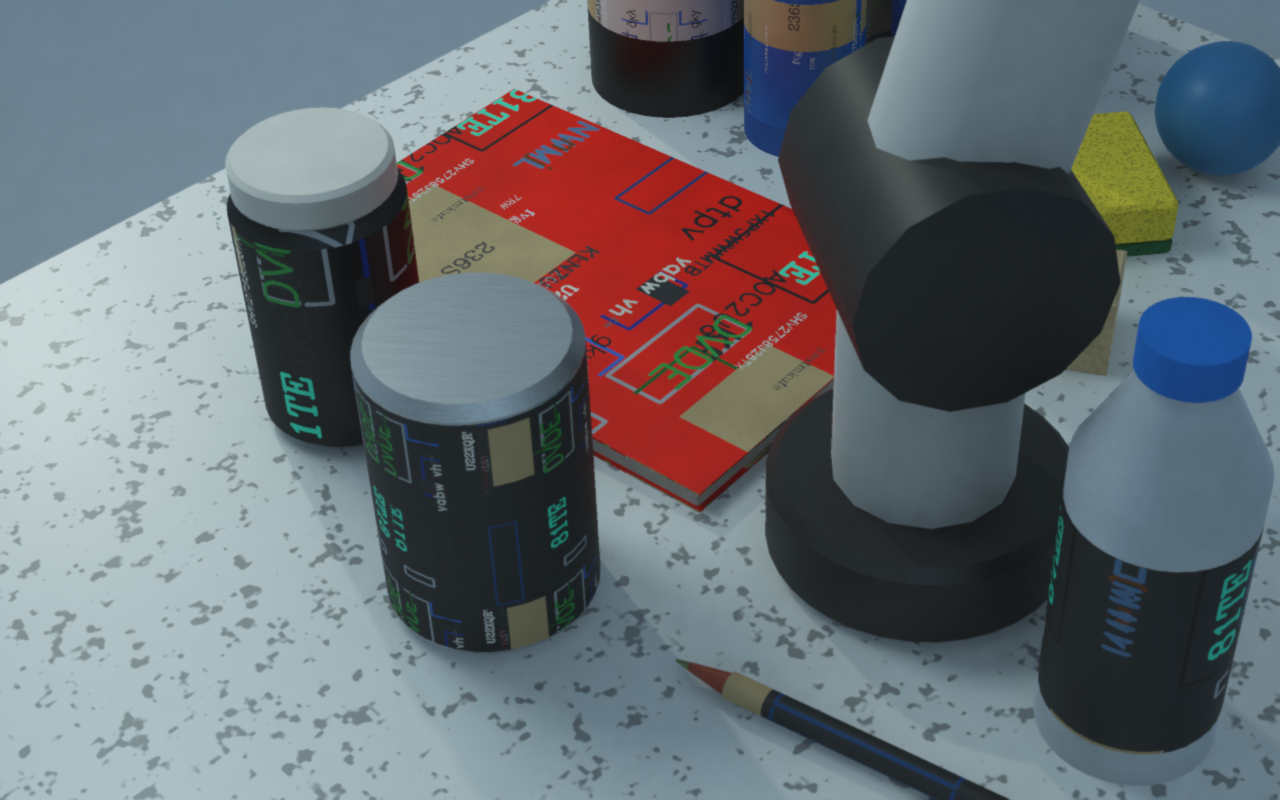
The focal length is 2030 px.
nearer the camera, the book at 642,281 or pixel 931,583 ... Pixel 931,583
which nearer pixel 246,149 or pixel 361,108 ... Pixel 246,149
farther object (the ball at 1220,108 | the jar at 316,257) ... The ball
